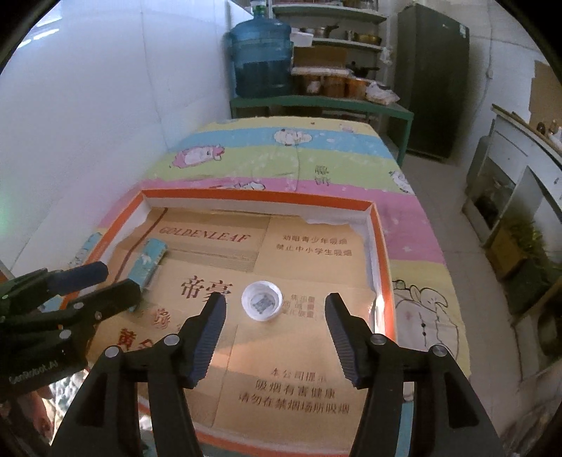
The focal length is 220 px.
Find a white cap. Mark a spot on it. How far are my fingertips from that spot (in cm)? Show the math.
Where the fingertips would meet: at (279, 300), depth ~ 12.9 cm
White cap: at (262, 298), depth ~ 16.4 cm
Ahead = object depth - fingertip depth = 16.4 - 12.9 = 3.5 cm
Right of the fingertips ~ -1.3 cm
Down from the fingertips ~ 0.9 cm
Total distance = sqrt(ahead**2 + right**2 + down**2) = sqrt(3.5**2 + (-1.3)**2 + 0.9**2) = 3.8 cm
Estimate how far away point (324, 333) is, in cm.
15.2
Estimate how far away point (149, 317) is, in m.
0.16
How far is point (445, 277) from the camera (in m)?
0.18
